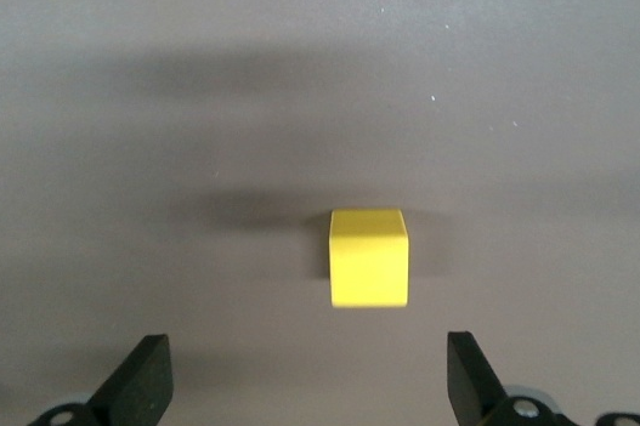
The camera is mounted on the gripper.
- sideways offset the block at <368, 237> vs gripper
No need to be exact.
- Best guess: 3 cm right.
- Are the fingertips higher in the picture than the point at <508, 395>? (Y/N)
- Y.
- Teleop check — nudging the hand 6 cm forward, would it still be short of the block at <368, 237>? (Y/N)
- Y.
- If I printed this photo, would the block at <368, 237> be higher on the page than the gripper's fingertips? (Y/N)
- Y.
